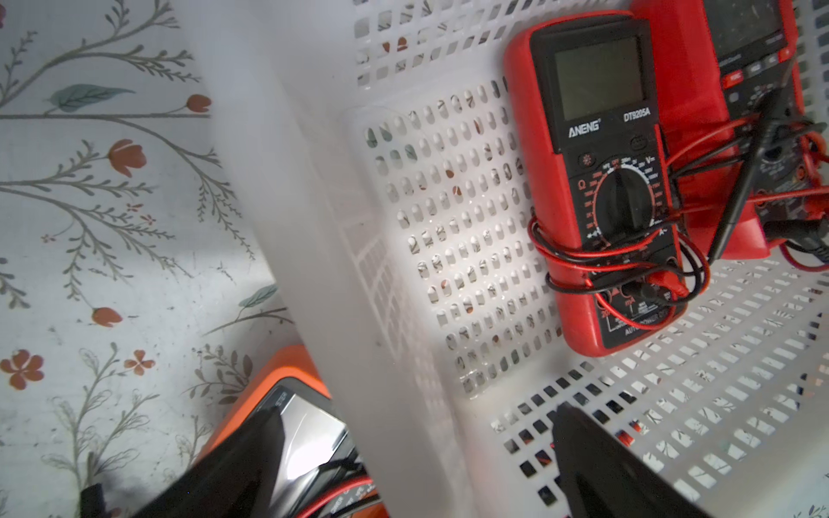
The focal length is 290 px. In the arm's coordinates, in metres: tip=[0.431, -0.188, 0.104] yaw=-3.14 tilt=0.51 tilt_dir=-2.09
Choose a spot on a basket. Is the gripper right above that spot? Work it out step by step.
Basket: pixel (367, 137)
Where the gripper would land: (414, 423)
Gap right in the picture ≈ -0.005 m
Gap up in the picture ≈ 0.114 m
Picture right, in the arm's axes = (cos(yaw), sin(yaw)) = (cos(-3.14), sin(-3.14)) = (-1.000, -0.002)
Picture up, in the arm's axes = (-sin(yaw), cos(yaw)) = (0.002, -1.000)
Move = gap right × picture right + gap up × picture up = -0.005 × (-1.000, -0.002) + 0.114 × (0.002, -1.000) = (0.005, -0.114) m
New position = tip + move = (0.431, -0.188) + (0.005, -0.114) = (0.436, -0.302) m
Length of the move = √(0.005² + (-0.114)²) = 0.114 m
Lined up (within 0.02 m)? 0.114 ≥ 0.02, so no
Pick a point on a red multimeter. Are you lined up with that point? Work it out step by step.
Red multimeter: pixel (577, 63)
Where the gripper would land: (414, 423)
Gap right in the picture ≈ 0.103 m
Gap up in the picture ≈ 0.148 m
Picture right, in the arm's axes = (cos(yaw), sin(yaw)) = (cos(-3.14), sin(-3.14)) = (-1.000, -0.002)
Picture up, in the arm's axes = (-sin(yaw), cos(yaw)) = (0.002, -1.000)
Move = gap right × picture right + gap up × picture up = 0.103 × (-1.000, -0.002) + 0.148 × (0.002, -1.000) = (-0.103, -0.148) m
New position = tip + move = (0.431, -0.188) + (-0.103, -0.148) = (0.328, -0.336) m
Length of the move = √((-0.103)² + (-0.148)²) = 0.180 m
Lined up (within 0.02 m)? 0.180 ≥ 0.02, so no
